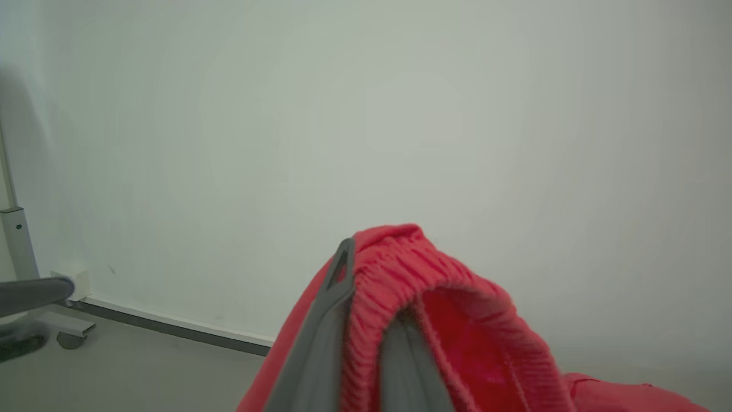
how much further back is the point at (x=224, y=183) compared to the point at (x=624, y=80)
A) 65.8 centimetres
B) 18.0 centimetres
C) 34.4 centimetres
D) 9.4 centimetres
B
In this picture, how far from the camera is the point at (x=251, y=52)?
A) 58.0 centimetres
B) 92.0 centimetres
A
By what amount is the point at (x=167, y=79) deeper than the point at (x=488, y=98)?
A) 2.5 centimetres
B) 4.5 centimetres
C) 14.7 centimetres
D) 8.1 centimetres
D
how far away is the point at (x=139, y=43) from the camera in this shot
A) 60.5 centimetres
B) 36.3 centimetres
A
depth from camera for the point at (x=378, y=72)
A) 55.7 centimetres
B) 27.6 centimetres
A
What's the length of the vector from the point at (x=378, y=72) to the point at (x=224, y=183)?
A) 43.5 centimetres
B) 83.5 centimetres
A
